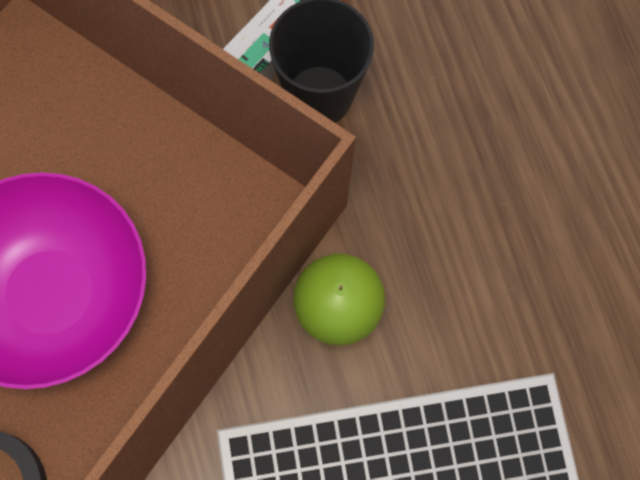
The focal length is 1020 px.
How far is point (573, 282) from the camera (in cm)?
94.2
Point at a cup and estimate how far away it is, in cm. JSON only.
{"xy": [322, 54], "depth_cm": 97.6}
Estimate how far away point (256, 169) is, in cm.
96.5
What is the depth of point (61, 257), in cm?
93.3
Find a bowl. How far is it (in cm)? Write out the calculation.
Location: (63, 278)
Opposite edges: (73, 177), (73, 378)
Apparent size = 378 − 177 = 201 px
Real size ≈ 17.6 cm
Depth = focal length × real size / apparent size = 1020 × 17.6 / 201 = 89.3 cm
